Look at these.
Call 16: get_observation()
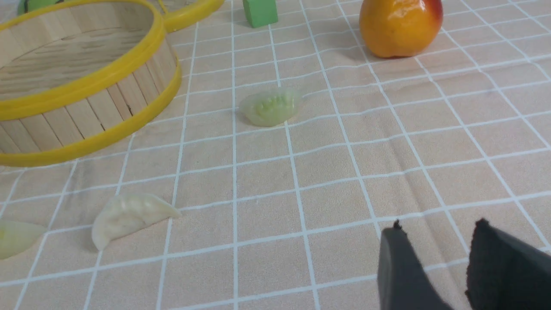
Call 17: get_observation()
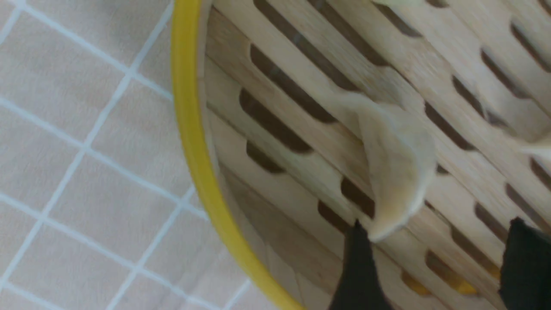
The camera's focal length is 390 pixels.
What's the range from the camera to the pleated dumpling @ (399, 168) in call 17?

0.138 m

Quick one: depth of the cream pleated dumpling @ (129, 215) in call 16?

0.279 m

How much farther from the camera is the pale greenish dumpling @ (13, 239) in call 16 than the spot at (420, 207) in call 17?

0.139 m

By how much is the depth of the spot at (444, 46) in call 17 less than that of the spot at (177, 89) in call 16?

0.277 m

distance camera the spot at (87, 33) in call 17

0.157 m

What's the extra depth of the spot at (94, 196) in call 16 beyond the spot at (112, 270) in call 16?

0.055 m

